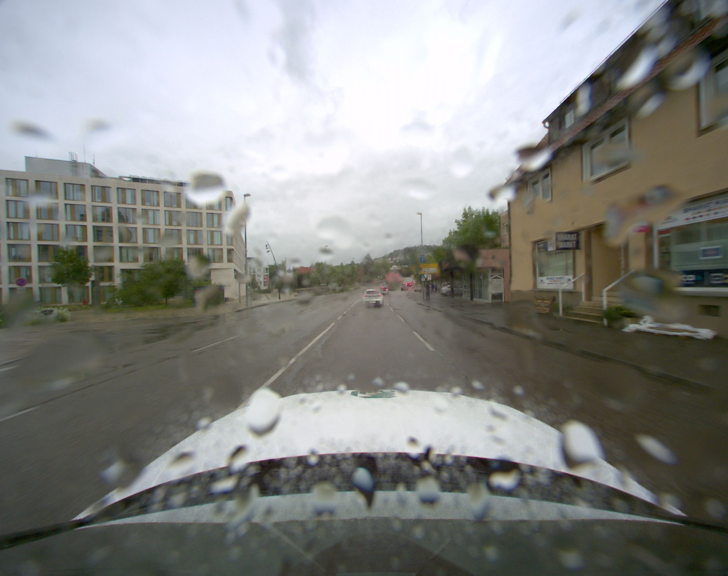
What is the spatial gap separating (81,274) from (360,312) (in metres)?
46.2

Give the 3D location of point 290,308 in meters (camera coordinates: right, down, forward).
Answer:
(-6.51, 1.86, 22.69)

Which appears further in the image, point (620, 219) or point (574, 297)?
point (574, 297)

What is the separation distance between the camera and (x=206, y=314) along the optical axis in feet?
69.3

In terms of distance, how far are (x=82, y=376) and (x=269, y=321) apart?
871 cm

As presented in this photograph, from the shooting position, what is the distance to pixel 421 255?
32.0 metres

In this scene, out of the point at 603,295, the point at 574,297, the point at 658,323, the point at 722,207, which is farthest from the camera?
the point at 574,297

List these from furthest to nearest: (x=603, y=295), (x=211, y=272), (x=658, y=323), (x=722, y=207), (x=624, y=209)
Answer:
(x=211, y=272), (x=603, y=295), (x=624, y=209), (x=658, y=323), (x=722, y=207)

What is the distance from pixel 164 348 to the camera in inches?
317

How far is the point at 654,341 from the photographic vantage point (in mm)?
6485

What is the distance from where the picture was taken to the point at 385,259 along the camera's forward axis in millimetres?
32347

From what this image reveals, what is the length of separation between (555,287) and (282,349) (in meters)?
11.9

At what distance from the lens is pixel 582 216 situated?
10.4m

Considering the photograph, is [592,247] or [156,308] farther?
[156,308]

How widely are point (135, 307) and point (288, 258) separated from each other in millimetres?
24631

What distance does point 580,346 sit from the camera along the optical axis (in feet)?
20.9

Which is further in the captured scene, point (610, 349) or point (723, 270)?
point (723, 270)

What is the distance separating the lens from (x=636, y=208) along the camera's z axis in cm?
832

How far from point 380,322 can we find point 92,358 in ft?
30.2

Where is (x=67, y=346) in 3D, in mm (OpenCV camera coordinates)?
(-9996, 1960, 9029)

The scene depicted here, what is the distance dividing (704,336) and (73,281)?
191ft

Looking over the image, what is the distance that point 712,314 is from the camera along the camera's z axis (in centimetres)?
673

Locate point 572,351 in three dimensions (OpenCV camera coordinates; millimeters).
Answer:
(4791, 1502, 6414)
